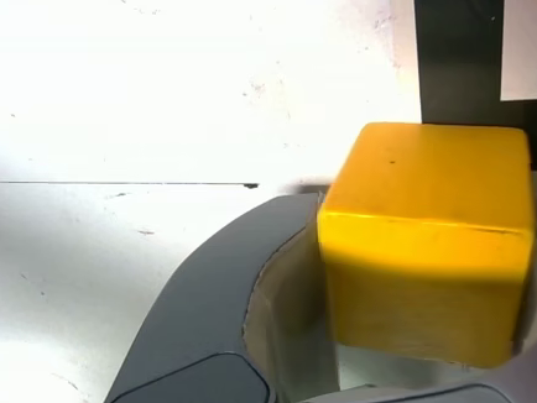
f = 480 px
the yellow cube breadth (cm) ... 4
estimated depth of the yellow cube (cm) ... 9
